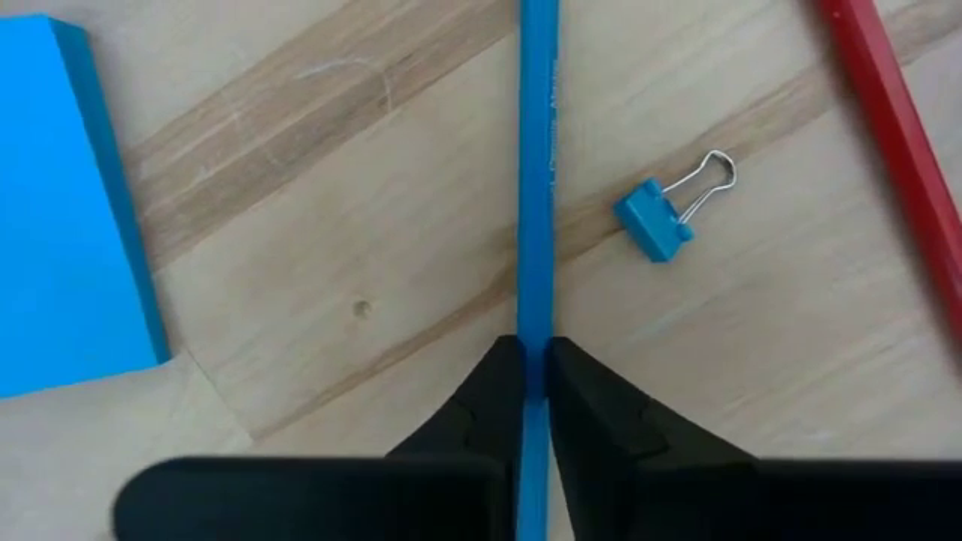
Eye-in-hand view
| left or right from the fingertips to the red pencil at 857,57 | right |
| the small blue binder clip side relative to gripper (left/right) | right |
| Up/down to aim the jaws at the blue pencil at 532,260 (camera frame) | up |
